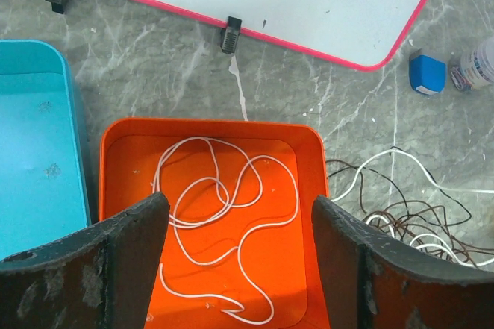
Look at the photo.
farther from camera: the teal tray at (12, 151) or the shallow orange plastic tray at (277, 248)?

The shallow orange plastic tray.

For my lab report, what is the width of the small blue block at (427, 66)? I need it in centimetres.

4.8 cm.

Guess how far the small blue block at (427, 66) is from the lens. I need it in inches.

16.0 in.

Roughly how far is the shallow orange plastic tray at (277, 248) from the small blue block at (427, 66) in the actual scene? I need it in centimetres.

30.0 cm.

